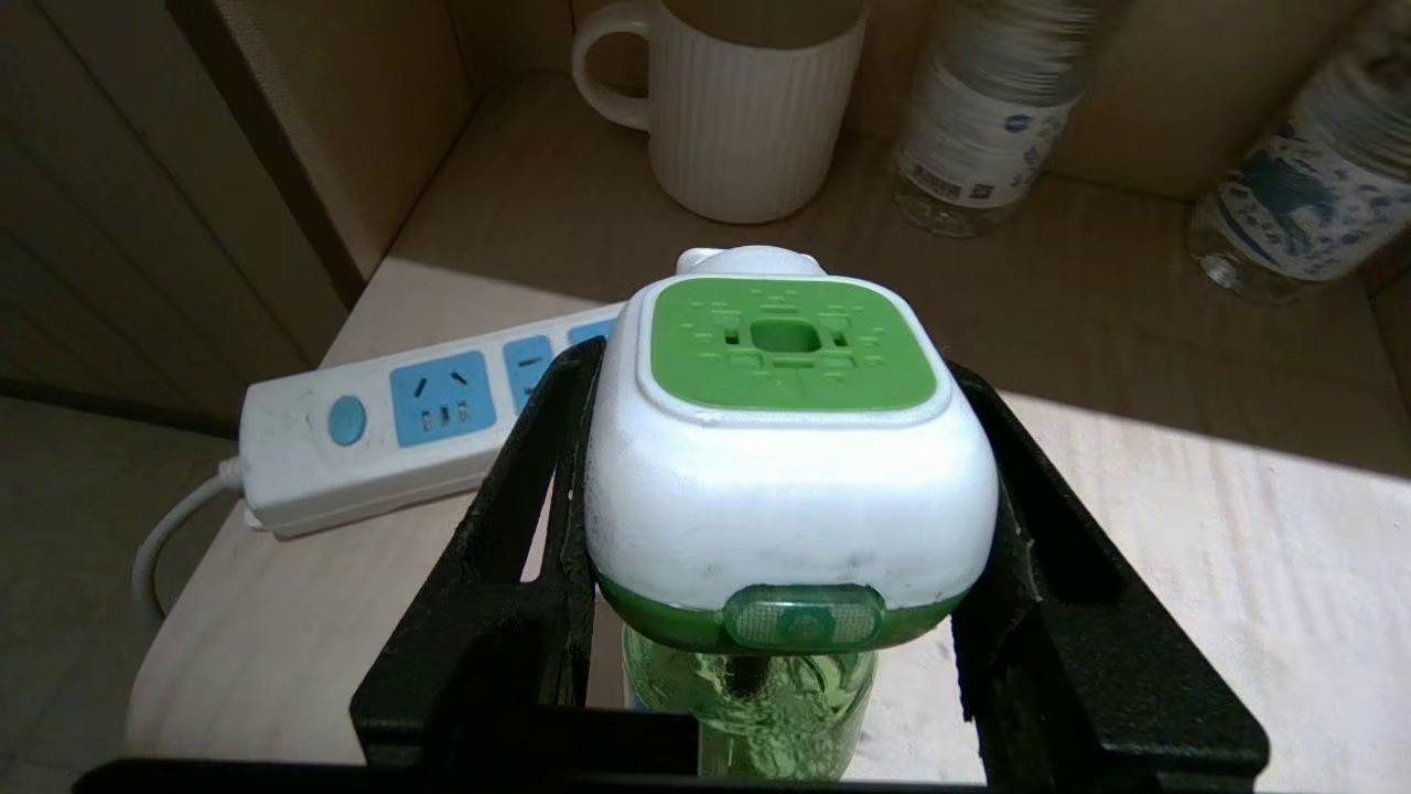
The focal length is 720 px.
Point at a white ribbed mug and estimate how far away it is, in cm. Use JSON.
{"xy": [736, 114], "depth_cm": 31.0}
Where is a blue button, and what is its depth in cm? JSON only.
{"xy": [345, 415], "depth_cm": 26.6}
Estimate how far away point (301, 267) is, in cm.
62.6
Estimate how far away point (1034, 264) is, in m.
0.37
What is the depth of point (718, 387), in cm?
8.2
